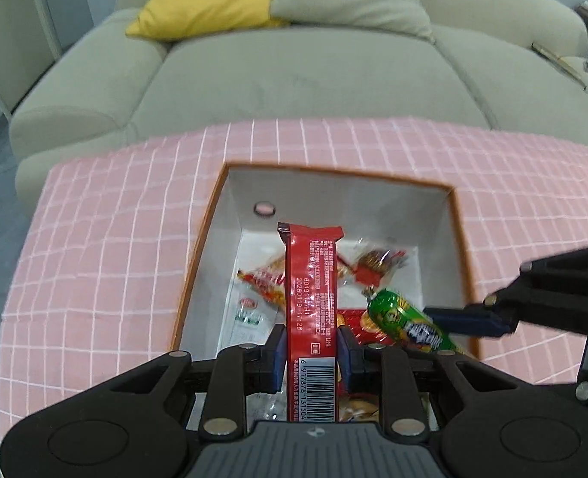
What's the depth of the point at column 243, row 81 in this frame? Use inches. Estimated at 21.4 in.
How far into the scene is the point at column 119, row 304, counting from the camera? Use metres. Its depth is about 0.312 m.
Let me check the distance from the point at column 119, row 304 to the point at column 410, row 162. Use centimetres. That's roughly 42.2 cm.
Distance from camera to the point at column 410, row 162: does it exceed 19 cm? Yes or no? yes
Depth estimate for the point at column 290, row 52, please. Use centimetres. 59.1 cm, roughly.
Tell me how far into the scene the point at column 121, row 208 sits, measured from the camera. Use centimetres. 38.1 cm, roughly.
